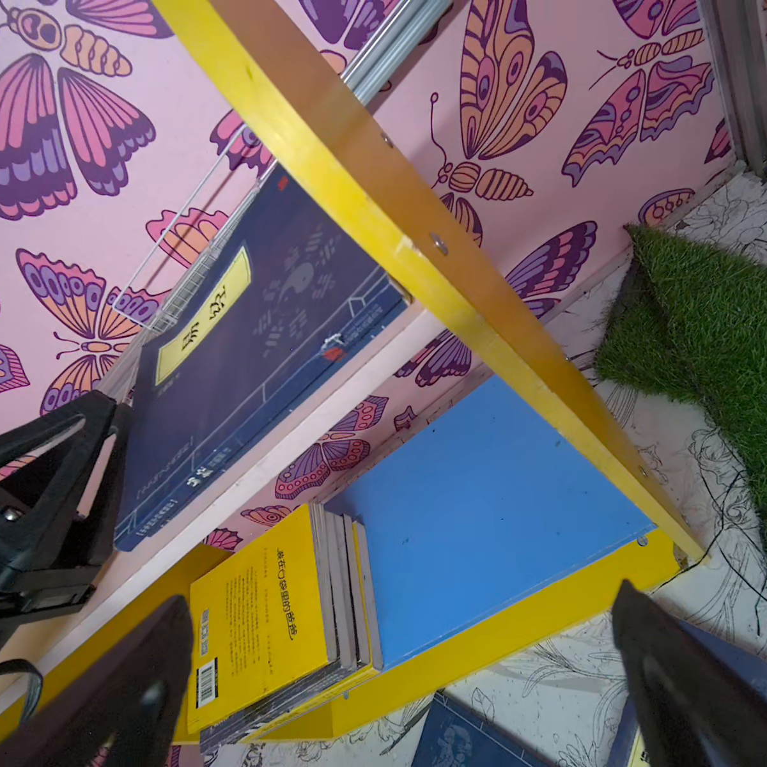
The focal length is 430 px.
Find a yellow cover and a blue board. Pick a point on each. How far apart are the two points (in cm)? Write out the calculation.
Yellow cover: pixel (257, 616), depth ≈ 44.5 cm
Blue board: pixel (488, 509), depth ≈ 41.0 cm
Offset in the image plane ≈ 25.7 cm
Depth offset = 44.5 - 41.0 = 3.5 cm
Distance = √(offset in the image plane² + depth offset²) = √(25.7² + 3.5²) = 25.9 cm
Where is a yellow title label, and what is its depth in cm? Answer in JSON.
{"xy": [236, 278], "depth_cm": 23.2}
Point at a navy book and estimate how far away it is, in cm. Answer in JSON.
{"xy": [292, 302], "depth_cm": 18.4}
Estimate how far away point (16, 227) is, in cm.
46.8
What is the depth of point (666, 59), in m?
0.477
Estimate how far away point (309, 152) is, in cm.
11.5
